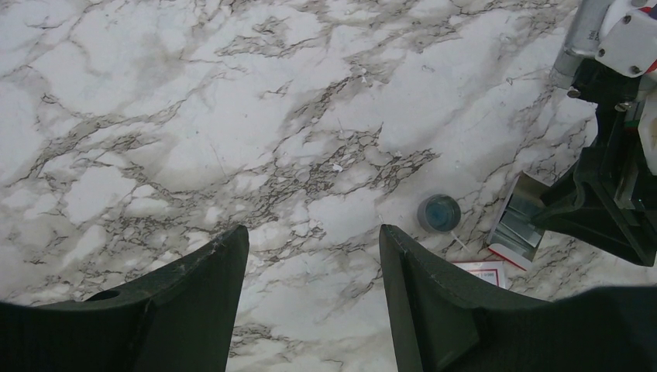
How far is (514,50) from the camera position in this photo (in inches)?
12.63

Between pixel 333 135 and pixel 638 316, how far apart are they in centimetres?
27.1

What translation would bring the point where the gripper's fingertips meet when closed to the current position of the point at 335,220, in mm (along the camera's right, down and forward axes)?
(10, 7, 134)

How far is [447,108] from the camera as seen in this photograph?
1.006ft

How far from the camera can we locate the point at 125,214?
275mm

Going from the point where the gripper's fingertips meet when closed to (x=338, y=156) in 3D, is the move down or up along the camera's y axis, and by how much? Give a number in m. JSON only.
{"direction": "up", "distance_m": 0.047}

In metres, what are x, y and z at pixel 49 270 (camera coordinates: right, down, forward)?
(-0.224, 0.064, 0.264)

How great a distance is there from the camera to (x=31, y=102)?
0.286 meters

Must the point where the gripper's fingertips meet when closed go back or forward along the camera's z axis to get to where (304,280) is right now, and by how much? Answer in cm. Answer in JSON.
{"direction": "forward", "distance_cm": 12.5}

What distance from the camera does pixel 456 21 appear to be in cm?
32.3

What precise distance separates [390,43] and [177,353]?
310 millimetres

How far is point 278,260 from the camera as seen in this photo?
276 mm

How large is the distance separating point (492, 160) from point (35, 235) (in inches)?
15.37

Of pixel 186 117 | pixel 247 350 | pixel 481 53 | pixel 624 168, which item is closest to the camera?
pixel 624 168

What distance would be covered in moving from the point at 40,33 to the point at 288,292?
31.7 centimetres

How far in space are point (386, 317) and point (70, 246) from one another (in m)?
0.261

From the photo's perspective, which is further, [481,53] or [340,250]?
[481,53]

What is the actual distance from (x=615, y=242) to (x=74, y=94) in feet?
1.440

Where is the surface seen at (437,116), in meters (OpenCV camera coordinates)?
(0.096, -0.067, 0.305)

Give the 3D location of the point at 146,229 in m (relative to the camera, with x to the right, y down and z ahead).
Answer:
(-0.152, 0.033, 0.273)

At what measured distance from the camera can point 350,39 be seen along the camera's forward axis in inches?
12.32

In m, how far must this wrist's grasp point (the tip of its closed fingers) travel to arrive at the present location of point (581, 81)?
0.138

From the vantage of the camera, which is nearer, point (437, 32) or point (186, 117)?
point (186, 117)

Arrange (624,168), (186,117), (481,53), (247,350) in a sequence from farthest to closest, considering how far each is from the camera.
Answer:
(481,53), (186,117), (247,350), (624,168)

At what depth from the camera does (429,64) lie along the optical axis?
31.3 cm

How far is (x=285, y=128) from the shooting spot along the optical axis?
0.967ft
